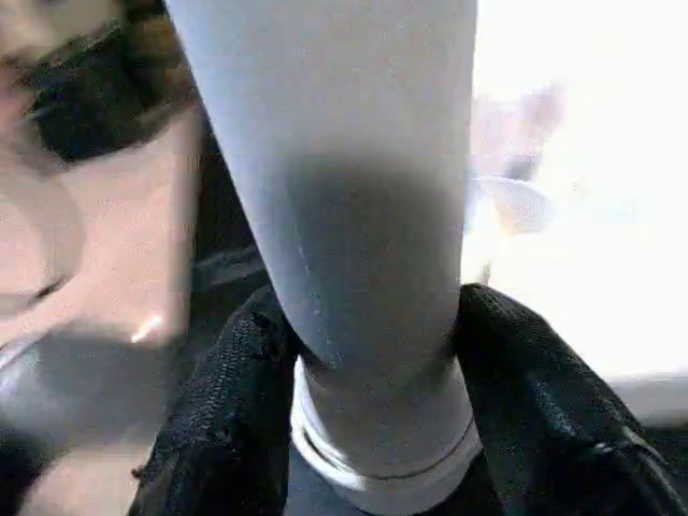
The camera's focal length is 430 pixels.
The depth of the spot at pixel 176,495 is six centimetres.
